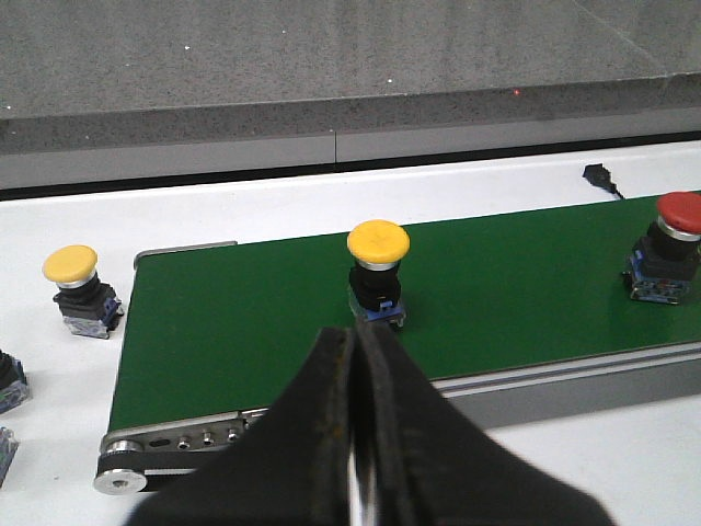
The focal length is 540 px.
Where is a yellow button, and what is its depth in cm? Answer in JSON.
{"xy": [378, 240], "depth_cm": 32.8}
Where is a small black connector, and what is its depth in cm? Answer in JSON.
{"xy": [595, 174], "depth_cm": 60.2}
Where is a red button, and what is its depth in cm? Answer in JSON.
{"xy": [680, 207], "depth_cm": 35.2}
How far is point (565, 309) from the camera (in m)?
0.379
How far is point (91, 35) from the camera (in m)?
0.673
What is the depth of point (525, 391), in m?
0.360
